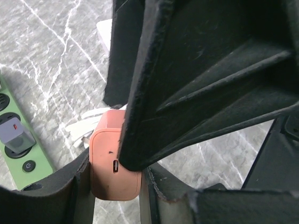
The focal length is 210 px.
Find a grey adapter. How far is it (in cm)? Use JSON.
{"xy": [15, 135], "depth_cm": 24.5}
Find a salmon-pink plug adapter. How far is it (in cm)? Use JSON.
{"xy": [112, 168], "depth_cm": 11.0}
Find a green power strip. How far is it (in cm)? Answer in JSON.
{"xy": [20, 177], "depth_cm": 25.7}
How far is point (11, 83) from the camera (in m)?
0.38
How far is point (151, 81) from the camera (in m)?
0.07
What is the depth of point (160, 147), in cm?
9.3
